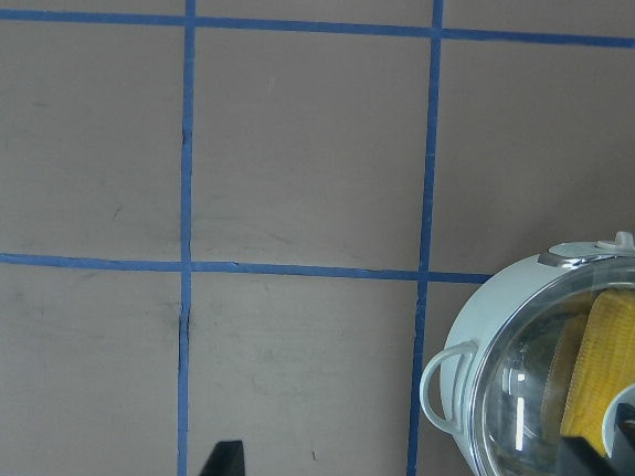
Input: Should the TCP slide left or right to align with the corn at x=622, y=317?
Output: right
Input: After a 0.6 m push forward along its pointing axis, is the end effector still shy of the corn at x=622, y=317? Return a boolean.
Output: false
